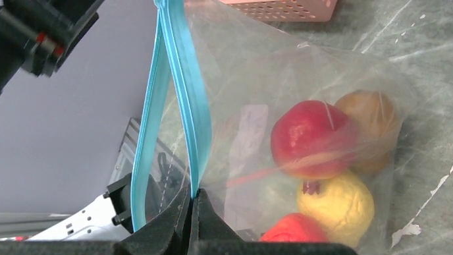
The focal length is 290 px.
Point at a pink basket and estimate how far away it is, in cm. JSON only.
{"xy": [313, 14], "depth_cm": 35.4}
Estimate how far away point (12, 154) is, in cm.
58.5
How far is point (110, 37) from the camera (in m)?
0.575
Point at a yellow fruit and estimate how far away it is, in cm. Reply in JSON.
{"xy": [340, 207], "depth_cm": 25.8}
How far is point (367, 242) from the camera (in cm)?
30.5
